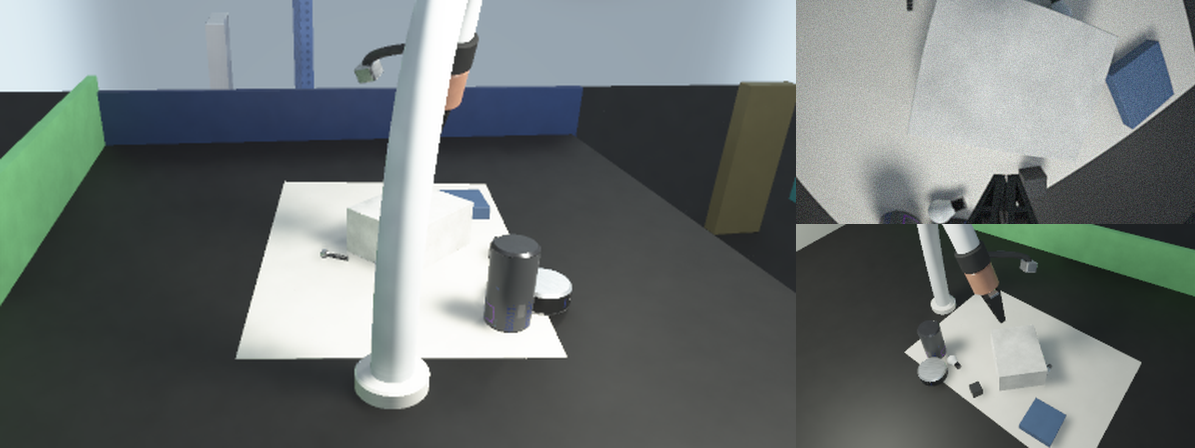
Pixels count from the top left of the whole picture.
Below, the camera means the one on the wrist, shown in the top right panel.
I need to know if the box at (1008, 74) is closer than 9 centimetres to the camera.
No

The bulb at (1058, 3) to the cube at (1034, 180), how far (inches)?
8.3 inches

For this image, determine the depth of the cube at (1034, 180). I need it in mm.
I'd estimate 318 millimetres.

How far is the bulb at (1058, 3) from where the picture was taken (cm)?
The camera is 26.7 centimetres from the bulb at (1058, 3).

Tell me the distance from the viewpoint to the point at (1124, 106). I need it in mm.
Estimated at 317 millimetres.

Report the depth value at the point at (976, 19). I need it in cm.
I'd estimate 20.1 centimetres.

